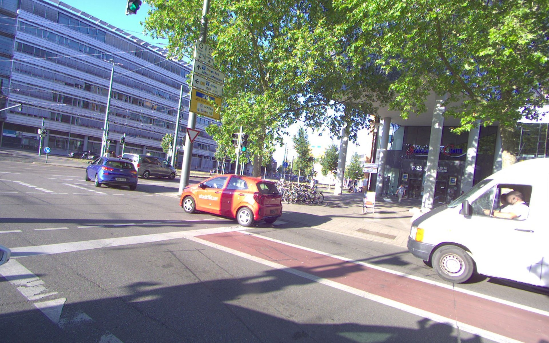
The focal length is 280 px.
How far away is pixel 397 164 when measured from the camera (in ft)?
126

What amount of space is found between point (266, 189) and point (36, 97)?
191 feet

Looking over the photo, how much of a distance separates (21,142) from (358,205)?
5773 cm

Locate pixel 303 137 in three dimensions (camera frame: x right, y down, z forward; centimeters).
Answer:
(379, -549, 3835)

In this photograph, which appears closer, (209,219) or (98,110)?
(209,219)

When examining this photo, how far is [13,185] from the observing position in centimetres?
1071

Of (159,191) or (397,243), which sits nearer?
(397,243)

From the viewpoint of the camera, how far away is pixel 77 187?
12565mm

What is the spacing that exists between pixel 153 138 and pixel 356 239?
6571 centimetres

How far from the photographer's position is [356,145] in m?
19.9

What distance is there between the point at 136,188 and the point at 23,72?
5031cm

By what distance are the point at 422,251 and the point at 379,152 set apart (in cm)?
3644

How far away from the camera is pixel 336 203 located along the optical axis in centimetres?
2151

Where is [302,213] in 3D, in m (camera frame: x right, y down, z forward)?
(1.18, 1.47, 12.44)

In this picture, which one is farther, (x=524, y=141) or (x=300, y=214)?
(x=524, y=141)

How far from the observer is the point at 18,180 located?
1203cm

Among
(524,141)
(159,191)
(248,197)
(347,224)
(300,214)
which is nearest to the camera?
(248,197)

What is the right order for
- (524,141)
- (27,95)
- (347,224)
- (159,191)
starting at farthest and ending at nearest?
1. (27,95)
2. (524,141)
3. (159,191)
4. (347,224)

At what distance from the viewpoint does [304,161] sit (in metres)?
37.9

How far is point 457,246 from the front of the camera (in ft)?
18.6

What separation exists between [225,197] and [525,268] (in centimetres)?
715

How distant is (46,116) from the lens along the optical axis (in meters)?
49.2

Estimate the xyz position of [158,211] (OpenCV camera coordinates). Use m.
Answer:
(-3.86, 1.02, 9.25)
